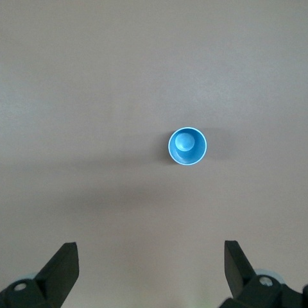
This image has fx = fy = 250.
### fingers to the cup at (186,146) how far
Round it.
44 centimetres

